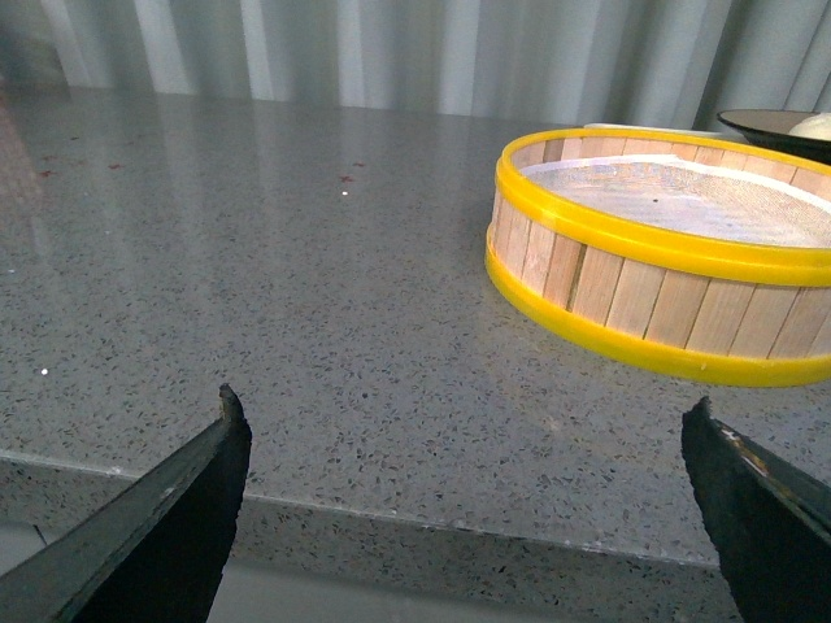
How much farther forward along the gripper's axis is the yellow-rimmed wooden steamer basket at (670, 301) than the fingertips? around 0.121 metres
What's the left-right separation from the fingertips to the yellow-rimmed wooden steamer basket at (670, 301)? 0.102 metres to the right
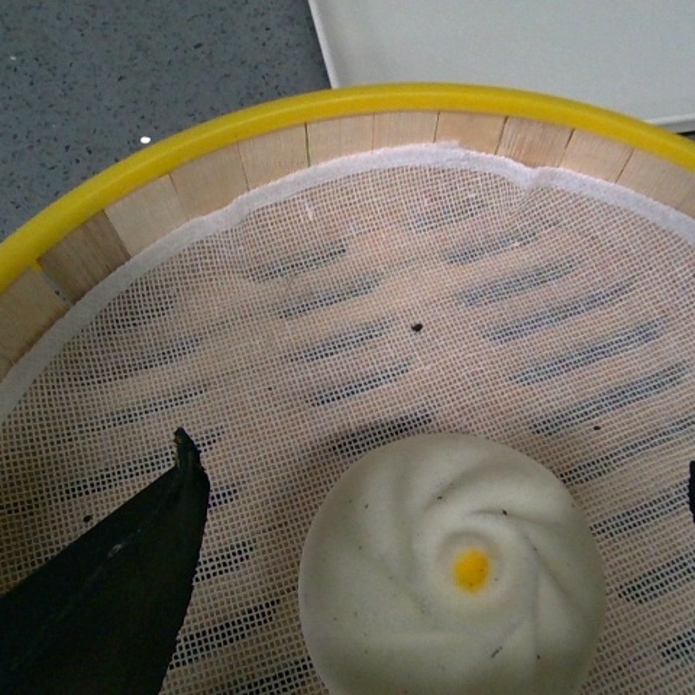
How much farther forward along the gripper's axis is the steamer basket at (2, 520) than the fingertips? around 0.006 metres
What's the left-right separation from the fingertips to the steamer basket at (2, 520)? 0.088 metres to the left
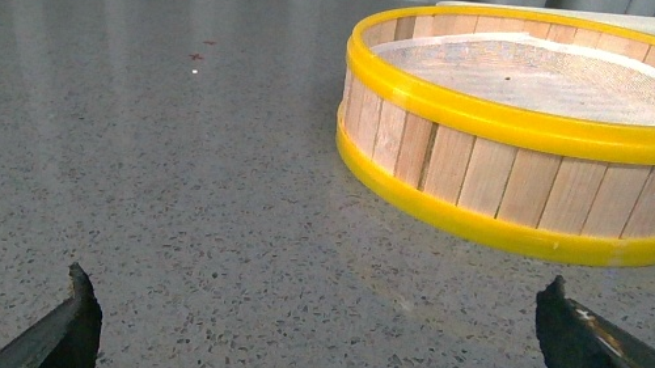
How much farther forward along the gripper's axis is the yellow-rimmed wooden steamer basket at (524, 131) than the fingertips? around 0.120 metres
What's the left-right separation from the fingertips to the yellow-rimmed wooden steamer basket at (524, 131)? 0.097 metres to the right
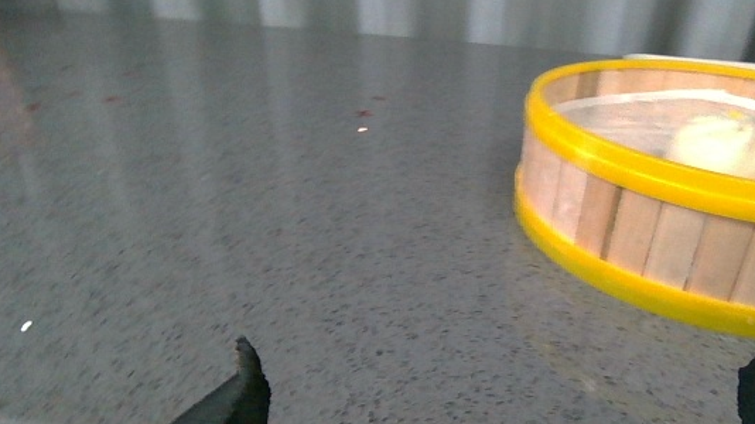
How much farther forward along the gripper's axis is the yellow-rimmed wooden steamer basket at (717, 250) than the fingertips? around 0.118 metres
What's the left-right separation from the fingertips to the yellow-rimmed wooden steamer basket at (717, 250)? 0.098 metres to the right
